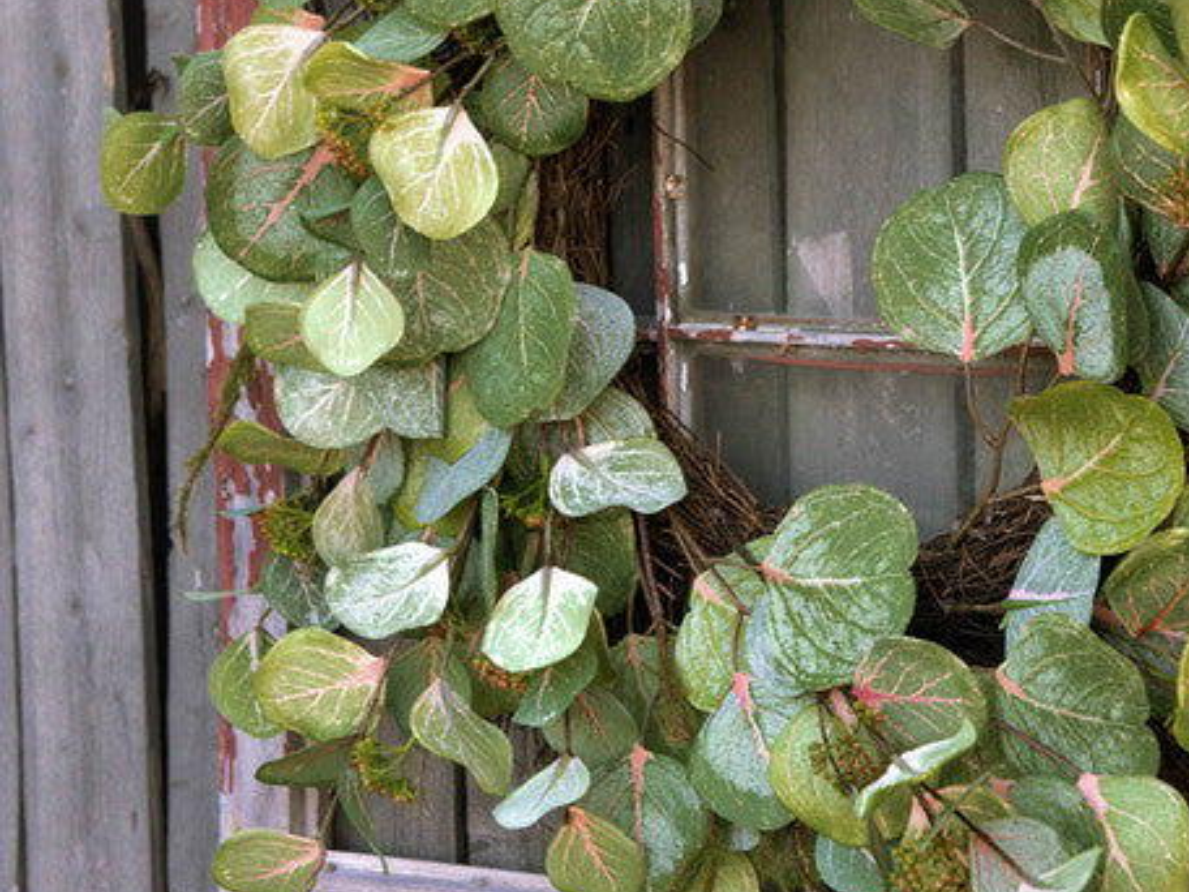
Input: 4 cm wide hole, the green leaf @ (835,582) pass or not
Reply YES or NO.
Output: NO.
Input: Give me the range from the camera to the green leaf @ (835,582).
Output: Approximately 92.1 cm.
